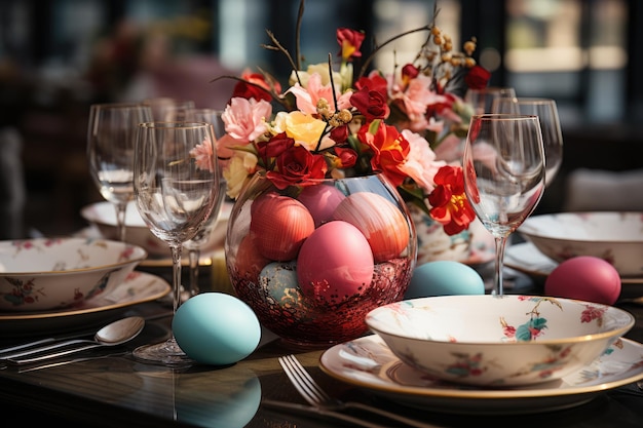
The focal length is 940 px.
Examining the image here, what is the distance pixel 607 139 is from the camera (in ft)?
9.73

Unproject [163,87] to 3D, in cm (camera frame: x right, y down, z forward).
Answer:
(-112, -90, 665)

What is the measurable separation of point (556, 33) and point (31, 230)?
3.90m

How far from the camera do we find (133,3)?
8.77 m

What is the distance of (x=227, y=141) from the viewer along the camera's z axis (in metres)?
1.07

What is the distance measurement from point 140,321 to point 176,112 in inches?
15.0

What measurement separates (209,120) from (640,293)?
601 mm

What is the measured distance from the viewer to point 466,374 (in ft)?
2.47

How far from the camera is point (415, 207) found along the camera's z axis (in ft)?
4.08

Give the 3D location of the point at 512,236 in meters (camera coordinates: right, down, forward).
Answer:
(0.33, 0.04, 1.63)

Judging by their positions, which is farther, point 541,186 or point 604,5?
point 604,5

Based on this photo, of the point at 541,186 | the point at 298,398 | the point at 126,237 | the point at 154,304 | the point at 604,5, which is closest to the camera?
the point at 298,398

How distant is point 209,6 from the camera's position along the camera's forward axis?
7.82 metres

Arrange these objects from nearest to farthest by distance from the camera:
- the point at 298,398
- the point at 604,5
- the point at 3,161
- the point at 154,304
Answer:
the point at 298,398 < the point at 154,304 < the point at 3,161 < the point at 604,5

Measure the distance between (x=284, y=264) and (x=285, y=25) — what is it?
20.2ft

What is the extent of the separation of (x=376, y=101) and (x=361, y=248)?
159mm

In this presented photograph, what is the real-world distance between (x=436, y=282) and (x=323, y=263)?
21 centimetres

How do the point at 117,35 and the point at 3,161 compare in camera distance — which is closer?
the point at 3,161

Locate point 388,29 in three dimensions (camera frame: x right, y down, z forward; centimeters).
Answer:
(43, -118, 600)

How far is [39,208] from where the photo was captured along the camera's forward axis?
2.23m

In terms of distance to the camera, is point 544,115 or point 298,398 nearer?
point 298,398

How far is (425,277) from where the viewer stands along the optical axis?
1.08 metres

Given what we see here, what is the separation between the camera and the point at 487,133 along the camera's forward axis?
0.95 metres
